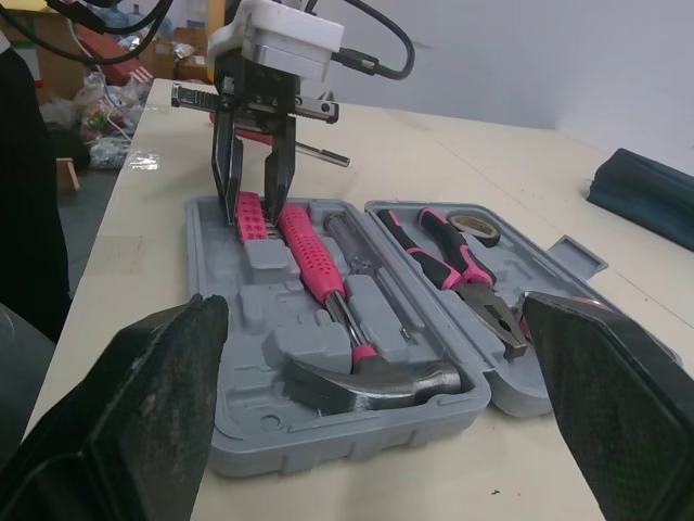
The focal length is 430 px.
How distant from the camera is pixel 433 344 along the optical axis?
211mm

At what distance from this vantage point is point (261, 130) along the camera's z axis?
0.288 m

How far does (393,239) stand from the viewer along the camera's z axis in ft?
0.959

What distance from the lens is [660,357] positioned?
63 mm

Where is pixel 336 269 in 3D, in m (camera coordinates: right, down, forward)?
(-0.006, 0.005, 0.251)

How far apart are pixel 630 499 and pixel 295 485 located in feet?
0.389

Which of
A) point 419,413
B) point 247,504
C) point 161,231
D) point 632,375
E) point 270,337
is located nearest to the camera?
point 632,375

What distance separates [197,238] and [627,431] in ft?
0.739

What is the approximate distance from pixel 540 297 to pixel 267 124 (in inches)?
9.17

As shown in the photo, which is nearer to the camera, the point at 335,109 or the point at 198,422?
the point at 198,422

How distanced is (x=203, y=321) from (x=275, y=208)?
204 millimetres

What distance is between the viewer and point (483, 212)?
37.1 centimetres

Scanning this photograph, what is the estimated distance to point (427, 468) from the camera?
16.9cm

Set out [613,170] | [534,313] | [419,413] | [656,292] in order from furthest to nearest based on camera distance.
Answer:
[613,170], [656,292], [419,413], [534,313]

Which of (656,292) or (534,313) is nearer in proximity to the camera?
(534,313)

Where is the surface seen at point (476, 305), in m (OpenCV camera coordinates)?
(0.075, 0.026, 0.247)

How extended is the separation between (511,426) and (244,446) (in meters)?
0.123

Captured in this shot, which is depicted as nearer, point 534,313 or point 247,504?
point 534,313

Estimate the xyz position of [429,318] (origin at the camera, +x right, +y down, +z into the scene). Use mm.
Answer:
(43, 30, 222)

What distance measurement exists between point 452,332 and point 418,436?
2.50 inches

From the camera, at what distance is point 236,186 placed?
26.6cm

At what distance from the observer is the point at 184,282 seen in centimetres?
24.2

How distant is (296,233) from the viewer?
0.276 m
